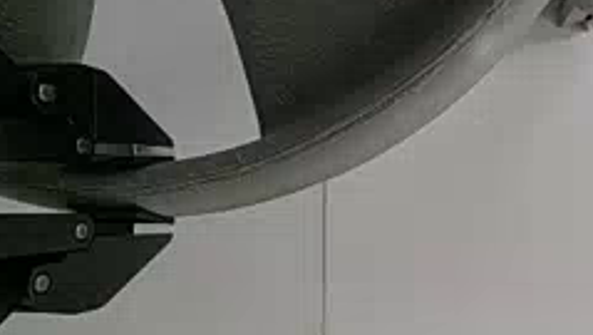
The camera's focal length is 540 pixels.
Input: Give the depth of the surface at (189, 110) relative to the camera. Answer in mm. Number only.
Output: 439
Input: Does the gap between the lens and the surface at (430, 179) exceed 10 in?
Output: Yes
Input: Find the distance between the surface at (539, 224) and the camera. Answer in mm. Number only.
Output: 373
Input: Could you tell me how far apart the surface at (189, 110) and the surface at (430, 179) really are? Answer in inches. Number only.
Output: 7.7
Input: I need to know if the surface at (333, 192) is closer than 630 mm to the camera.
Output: Yes
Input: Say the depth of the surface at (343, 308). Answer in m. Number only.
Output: 0.392
